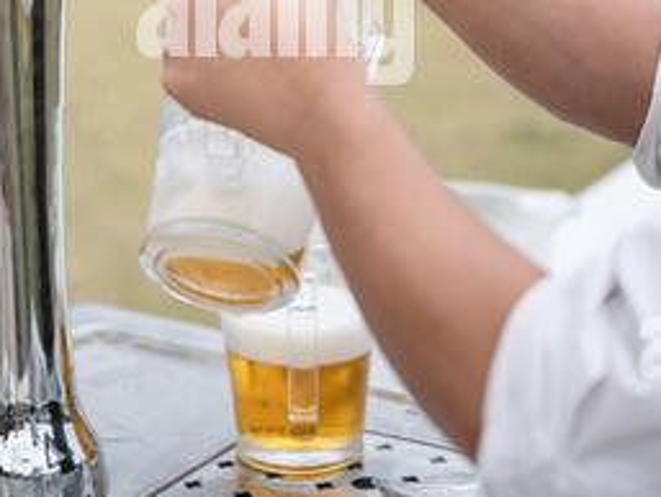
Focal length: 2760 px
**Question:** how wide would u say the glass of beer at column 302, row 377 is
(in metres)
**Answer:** 0.08 m

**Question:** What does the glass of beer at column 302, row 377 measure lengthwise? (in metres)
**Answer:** 0.15 m

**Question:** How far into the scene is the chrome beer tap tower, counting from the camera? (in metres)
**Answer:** 1.51 m

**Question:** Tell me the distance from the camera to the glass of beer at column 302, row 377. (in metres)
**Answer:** 1.60 m

